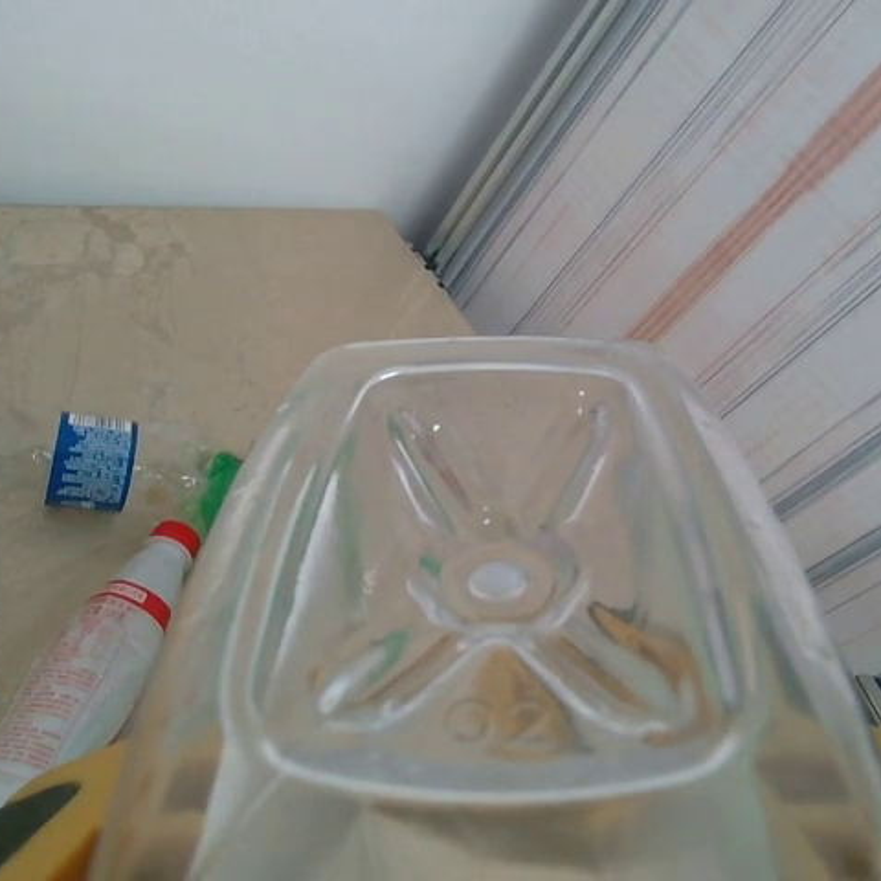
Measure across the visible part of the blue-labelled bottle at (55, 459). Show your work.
True size ≈ 5.3 cm
Edges: (50, 504), (61, 413)
Size in the image = sqrt((61 - 50)^2 + (504 - 413)^2) = 92 px
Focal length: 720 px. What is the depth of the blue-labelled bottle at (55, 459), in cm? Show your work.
Depth = focal length * true size / size in the image = 720 * 5.3 / 92 = 41.5 cm
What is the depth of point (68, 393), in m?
0.486
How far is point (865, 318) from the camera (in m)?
0.631
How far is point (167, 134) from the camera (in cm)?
60.4
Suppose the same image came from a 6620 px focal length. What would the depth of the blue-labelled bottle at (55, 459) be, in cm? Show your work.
Depth = focal length * true size / size in the image = 6620 * 5.3 / 92 = 381.4 cm
